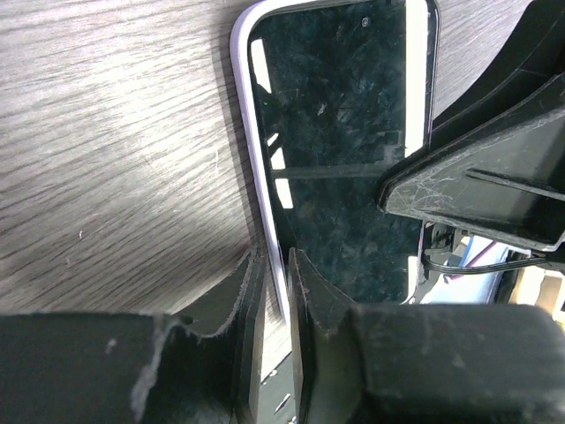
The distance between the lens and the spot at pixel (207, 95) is 5 inches.
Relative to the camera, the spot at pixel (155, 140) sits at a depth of 4 inches.
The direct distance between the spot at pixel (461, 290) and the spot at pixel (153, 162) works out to 19 inches.
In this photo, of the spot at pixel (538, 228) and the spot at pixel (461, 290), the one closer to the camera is the spot at pixel (538, 228).
